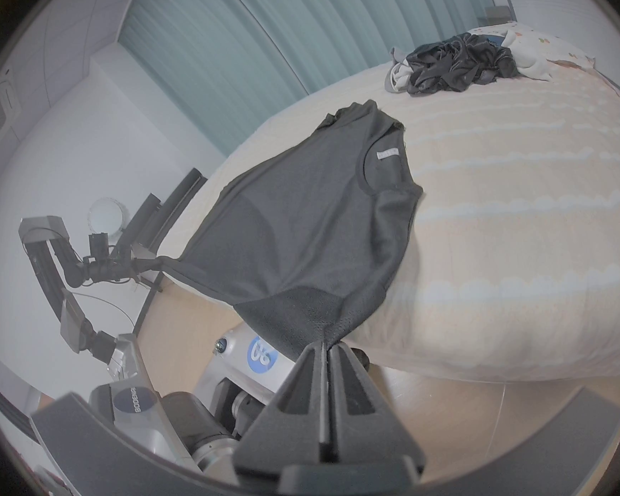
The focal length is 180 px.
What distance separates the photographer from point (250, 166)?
0.63 metres

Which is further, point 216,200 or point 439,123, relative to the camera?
point 216,200

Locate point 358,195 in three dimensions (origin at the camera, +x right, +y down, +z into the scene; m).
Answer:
(0.059, -0.064, 0.217)

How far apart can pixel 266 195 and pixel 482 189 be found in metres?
0.36

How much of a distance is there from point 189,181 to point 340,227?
103.90 inches

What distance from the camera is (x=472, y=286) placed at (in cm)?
10.7

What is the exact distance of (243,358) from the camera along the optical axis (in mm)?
388

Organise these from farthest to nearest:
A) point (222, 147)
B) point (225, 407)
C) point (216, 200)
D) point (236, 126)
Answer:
point (222, 147)
point (236, 126)
point (216, 200)
point (225, 407)

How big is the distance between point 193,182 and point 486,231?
2.77 metres

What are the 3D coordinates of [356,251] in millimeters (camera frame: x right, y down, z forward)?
(44, 4, 171)

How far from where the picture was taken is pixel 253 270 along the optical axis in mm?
261

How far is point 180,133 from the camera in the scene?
1.90 metres

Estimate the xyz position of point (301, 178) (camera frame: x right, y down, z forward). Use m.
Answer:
(-0.016, -0.128, 0.330)

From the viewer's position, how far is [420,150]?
0.21 meters

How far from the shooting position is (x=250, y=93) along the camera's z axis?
1.54 meters

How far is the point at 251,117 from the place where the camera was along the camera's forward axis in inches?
70.95

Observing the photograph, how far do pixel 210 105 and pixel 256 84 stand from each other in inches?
28.14

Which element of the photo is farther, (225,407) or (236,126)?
(236,126)

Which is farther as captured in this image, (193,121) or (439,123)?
(193,121)

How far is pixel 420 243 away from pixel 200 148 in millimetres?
2930

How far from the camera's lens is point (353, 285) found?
149 millimetres

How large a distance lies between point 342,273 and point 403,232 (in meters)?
0.07

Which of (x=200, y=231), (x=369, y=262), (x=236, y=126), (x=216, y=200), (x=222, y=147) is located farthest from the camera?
(x=222, y=147)
